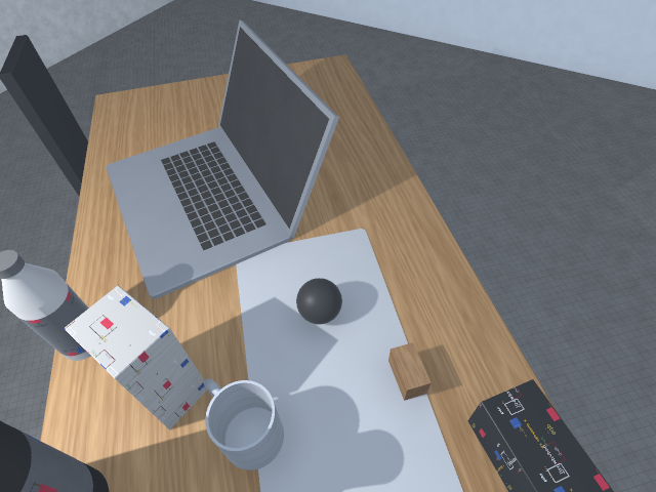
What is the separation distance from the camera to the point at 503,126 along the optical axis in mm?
2227

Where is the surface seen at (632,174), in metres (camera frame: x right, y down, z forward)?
(1.396, -0.326, 1.965)

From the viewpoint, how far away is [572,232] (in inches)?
69.42

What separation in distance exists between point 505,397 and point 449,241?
0.947ft

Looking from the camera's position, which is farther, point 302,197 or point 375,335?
point 302,197

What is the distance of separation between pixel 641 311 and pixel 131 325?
5.608 ft

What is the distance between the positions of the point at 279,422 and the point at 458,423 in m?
0.218

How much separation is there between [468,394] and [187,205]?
21.47 inches

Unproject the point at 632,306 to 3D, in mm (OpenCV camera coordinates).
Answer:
(1091, 218, 1535)

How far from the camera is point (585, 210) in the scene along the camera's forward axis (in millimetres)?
1836

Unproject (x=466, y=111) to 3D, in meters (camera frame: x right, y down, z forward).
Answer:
(0.752, -0.730, 2.324)

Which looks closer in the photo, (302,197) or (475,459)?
(475,459)

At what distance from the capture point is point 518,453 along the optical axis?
0.437 meters

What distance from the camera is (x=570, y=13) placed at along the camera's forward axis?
2.352 m

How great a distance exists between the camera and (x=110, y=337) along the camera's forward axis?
43.1 cm

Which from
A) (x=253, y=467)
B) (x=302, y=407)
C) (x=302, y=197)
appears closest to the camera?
(x=253, y=467)

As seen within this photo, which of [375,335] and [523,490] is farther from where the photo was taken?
[375,335]

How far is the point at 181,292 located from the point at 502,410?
468mm

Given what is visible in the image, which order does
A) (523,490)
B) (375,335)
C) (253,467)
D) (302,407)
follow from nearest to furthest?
(523,490), (253,467), (302,407), (375,335)

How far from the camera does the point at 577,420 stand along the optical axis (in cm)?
129.7

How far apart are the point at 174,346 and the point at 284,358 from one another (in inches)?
6.65

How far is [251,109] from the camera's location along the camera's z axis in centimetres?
77.2

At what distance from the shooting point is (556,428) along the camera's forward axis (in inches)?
17.72
